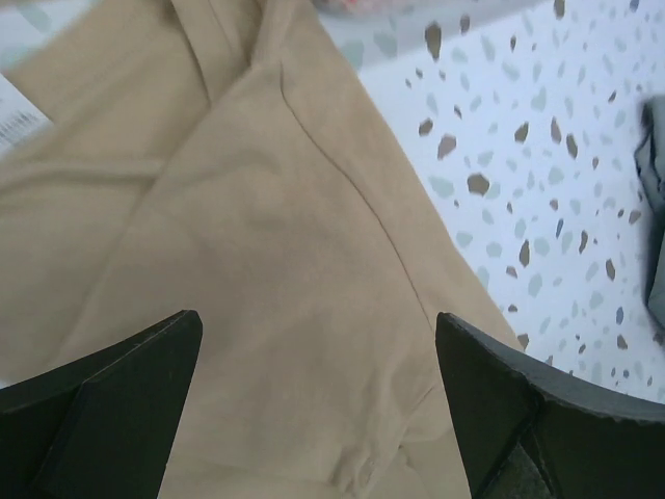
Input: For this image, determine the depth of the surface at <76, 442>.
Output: About 0.076 m from the camera.
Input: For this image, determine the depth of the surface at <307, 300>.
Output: About 0.226 m from the camera.
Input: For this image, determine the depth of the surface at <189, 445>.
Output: About 0.199 m from the camera.
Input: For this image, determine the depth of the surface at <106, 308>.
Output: About 0.186 m from the camera.
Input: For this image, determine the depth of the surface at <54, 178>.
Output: About 0.178 m from the camera.
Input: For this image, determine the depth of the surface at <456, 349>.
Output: About 0.122 m from the camera.
